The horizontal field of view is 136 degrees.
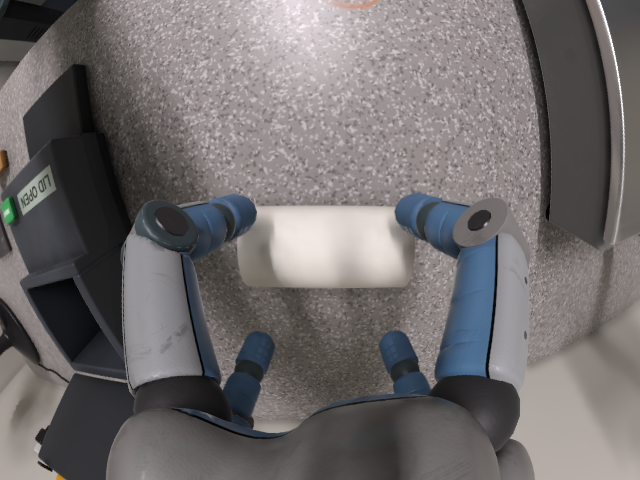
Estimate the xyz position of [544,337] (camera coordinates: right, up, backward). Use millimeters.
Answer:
(325, -141, -276)

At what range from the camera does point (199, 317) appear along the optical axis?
0.059m

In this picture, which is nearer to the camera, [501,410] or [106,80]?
[501,410]

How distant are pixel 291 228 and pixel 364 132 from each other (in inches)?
3.69

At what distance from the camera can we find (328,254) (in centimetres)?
16.7

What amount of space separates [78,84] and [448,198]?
36.7 centimetres

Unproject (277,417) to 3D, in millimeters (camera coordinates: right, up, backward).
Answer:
(-63, -263, -337)

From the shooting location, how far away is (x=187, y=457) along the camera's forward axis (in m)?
0.028

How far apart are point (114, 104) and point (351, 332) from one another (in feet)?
1.080

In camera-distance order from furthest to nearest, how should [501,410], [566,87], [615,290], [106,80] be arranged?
[615,290] > [106,80] > [566,87] > [501,410]

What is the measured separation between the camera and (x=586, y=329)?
277mm

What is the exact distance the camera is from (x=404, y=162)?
20.0 centimetres

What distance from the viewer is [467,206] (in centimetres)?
8.4

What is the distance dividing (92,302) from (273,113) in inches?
8.26

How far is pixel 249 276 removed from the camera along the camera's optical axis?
0.575 ft

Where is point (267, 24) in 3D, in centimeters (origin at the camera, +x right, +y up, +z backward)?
(-4.1, 16.7, -15.9)

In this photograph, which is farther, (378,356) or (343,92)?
(378,356)

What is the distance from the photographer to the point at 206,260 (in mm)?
238

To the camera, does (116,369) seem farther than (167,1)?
Yes

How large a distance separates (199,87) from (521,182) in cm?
29.6

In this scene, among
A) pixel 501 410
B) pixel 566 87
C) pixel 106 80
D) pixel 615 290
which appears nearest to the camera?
pixel 501 410

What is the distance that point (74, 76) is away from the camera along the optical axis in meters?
0.147

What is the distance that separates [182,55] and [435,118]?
8.44 inches
